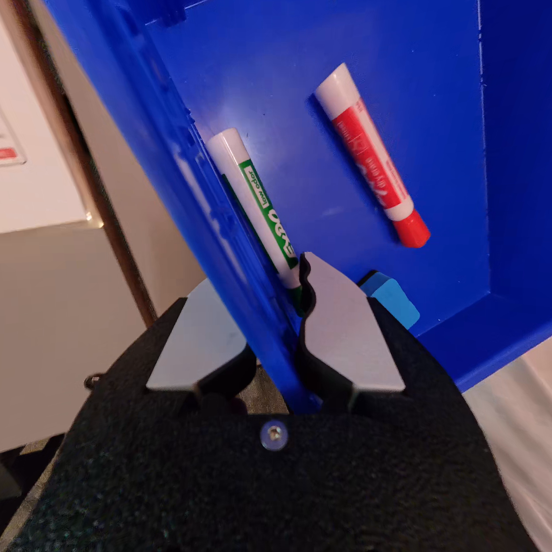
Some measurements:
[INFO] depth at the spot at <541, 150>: 5.6 in
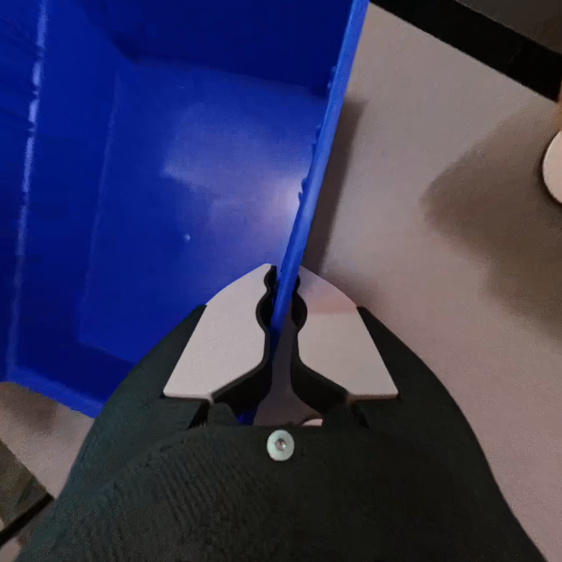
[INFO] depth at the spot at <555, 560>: 6.5 in
